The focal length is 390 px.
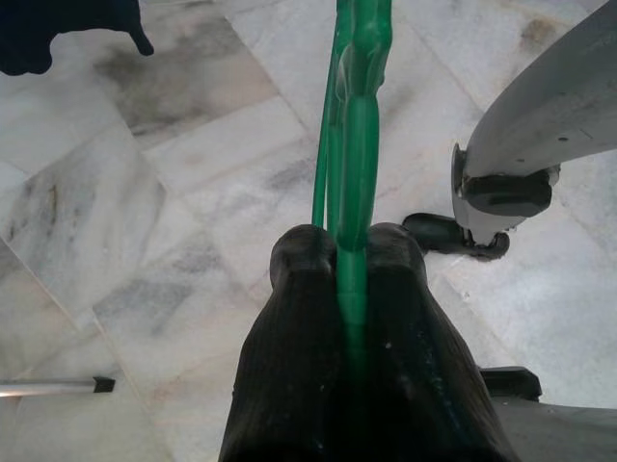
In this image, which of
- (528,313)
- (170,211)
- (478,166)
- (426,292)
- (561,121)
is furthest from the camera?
(170,211)

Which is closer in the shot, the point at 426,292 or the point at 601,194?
the point at 426,292

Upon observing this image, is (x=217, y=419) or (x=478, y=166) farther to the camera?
(x=217, y=419)

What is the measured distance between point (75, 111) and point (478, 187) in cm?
86.6

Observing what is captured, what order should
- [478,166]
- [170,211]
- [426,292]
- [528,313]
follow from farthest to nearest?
[170,211] > [528,313] > [478,166] > [426,292]

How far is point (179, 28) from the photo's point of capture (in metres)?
0.868

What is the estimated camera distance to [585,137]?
255mm

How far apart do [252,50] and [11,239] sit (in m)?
0.640

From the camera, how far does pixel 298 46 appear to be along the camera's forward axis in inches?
32.62

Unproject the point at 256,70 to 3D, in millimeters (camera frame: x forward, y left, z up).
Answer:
(825, 116, 354)

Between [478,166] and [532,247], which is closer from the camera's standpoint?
[478,166]

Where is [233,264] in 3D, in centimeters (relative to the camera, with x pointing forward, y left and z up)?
(73.5, 14.6, -5.5)

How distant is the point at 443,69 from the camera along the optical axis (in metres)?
0.784

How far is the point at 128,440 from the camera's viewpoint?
0.682 m

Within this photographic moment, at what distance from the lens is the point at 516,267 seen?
0.687 metres

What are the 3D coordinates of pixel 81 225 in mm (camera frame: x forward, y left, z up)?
(777, 465, 20)

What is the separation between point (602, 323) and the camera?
66.8 centimetres

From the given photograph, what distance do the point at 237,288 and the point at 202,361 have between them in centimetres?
14.5

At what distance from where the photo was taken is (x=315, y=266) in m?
0.073

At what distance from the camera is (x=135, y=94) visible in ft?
2.757

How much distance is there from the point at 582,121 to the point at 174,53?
33.31 inches

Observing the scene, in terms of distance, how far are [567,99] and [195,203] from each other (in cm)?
65.6

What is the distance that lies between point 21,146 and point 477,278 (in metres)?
0.981
